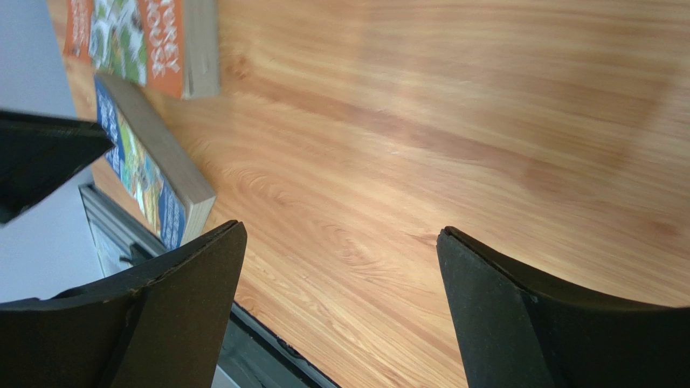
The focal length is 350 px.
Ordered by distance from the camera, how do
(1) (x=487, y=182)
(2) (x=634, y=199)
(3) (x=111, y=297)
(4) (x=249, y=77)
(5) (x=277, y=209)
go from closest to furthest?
(3) (x=111, y=297)
(2) (x=634, y=199)
(1) (x=487, y=182)
(4) (x=249, y=77)
(5) (x=277, y=209)

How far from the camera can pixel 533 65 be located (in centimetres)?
15.6

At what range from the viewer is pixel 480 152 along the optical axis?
0.604ft

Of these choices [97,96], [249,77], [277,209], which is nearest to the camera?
[249,77]

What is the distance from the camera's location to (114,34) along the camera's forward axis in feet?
1.03

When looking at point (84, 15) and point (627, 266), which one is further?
point (84, 15)

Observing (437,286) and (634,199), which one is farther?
(437,286)

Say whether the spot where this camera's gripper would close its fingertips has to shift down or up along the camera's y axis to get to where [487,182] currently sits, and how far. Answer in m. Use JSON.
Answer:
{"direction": "up", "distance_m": 0.022}

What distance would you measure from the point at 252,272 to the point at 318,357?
0.11 m

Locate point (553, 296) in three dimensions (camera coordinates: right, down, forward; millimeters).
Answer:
(46, 22, 75)

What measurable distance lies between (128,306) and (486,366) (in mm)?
93

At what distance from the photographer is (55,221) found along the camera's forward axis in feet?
2.19

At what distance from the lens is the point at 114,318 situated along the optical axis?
6.7cm

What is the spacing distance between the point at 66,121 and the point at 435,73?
1.000 feet

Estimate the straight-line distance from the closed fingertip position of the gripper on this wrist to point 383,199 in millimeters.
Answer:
90

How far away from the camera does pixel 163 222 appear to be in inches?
16.08

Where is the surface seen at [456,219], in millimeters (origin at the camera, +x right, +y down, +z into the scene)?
(69, 15, 205)

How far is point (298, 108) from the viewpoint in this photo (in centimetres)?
25.3

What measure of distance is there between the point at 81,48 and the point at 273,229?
272 millimetres

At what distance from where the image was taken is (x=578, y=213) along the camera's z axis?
0.541 feet

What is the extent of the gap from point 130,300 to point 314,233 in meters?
0.22

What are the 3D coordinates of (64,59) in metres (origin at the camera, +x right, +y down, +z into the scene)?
(-0.406, -0.197, 0.506)

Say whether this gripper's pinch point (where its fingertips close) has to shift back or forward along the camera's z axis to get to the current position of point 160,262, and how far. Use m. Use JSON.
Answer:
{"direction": "back", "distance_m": 0.050}

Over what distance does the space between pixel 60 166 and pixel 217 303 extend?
0.688 ft

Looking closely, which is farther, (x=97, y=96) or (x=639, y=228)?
(x=97, y=96)

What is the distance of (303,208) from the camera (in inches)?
11.29

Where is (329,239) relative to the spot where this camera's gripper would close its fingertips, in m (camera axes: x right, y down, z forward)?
(-0.008, 0.020, 0.130)
